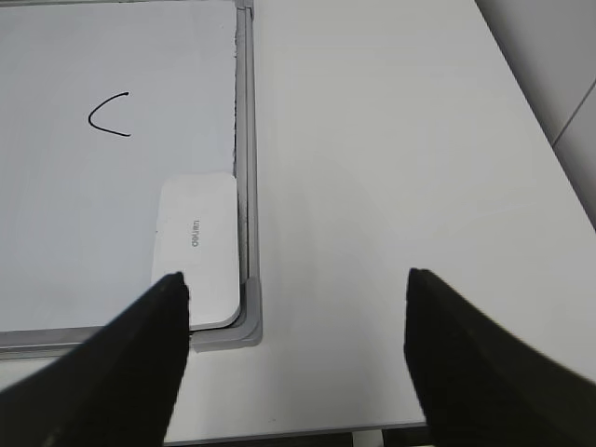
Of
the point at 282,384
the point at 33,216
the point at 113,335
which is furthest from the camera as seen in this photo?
the point at 33,216

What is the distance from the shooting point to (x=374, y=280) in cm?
36.4

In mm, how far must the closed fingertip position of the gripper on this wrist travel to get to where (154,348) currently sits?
40

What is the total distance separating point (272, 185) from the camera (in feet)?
1.372

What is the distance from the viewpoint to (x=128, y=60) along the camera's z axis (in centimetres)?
51.5

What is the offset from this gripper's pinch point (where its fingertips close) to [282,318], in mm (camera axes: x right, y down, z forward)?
(-12, 59, 224)

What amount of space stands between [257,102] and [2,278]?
27.8 centimetres

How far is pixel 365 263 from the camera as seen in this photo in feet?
1.223

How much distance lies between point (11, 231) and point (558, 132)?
50.9 cm

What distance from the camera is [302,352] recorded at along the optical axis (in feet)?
1.082

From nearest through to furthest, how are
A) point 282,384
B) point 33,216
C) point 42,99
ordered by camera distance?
point 282,384 < point 33,216 < point 42,99

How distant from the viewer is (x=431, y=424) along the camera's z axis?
0.337ft

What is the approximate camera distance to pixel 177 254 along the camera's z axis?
33.4 cm

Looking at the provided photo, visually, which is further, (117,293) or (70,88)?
(70,88)

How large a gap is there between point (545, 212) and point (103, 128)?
16.51 inches

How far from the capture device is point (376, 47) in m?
0.541

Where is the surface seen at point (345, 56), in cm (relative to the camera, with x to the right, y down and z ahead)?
(5.2, -17.4, 53.1)

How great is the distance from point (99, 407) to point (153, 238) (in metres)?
0.325

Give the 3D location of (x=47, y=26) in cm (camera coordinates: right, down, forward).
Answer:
(-30.1, -21.5, 55.0)

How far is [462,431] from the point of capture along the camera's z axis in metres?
0.085

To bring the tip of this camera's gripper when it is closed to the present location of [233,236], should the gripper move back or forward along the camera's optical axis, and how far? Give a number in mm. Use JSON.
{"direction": "forward", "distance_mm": 220}

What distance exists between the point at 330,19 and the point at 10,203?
1.339 feet

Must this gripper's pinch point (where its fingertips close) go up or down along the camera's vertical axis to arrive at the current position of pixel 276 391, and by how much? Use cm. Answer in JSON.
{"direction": "down", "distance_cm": 10.1}

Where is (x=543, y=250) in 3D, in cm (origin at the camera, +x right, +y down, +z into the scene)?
(20.2, 3.6, 38.2)

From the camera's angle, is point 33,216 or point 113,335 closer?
point 113,335

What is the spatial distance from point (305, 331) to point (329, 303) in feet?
0.094
